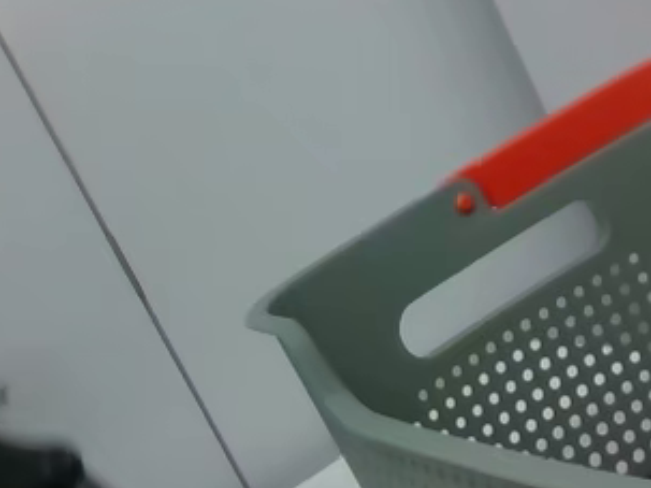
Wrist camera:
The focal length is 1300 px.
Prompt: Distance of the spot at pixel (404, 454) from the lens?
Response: 43.7 centimetres

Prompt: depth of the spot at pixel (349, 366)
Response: 57.7 centimetres

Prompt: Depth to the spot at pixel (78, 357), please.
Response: 86.2 centimetres

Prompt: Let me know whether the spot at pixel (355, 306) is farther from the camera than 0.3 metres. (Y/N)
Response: Y

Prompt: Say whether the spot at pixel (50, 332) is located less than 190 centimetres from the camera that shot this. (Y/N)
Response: Y

